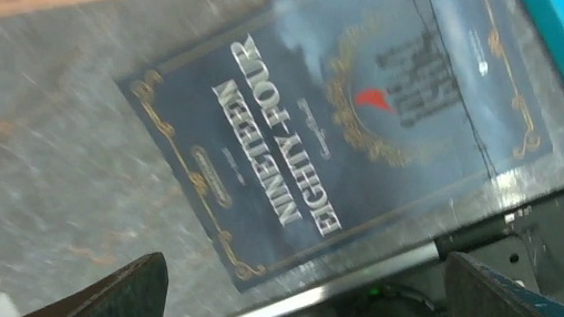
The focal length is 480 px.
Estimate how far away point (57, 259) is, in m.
0.312
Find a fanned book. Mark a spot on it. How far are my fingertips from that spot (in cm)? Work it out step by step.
Where the fingertips would meet: pixel (304, 263), depth ≈ 14.9 cm
Fanned book: pixel (334, 118), depth ≈ 27.4 cm
Forward = object depth − fingertip depth = 27.4 − 14.9 = 12.5 cm
Right of the fingertips ≈ 1.5 cm
Down from the fingertips ≈ -6.7 cm
Distance = √(forward² + right² + down²) = √(12.5² + 1.5² + (-6.7)²) = 14.3 cm
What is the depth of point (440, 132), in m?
0.279
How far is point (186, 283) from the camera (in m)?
0.316
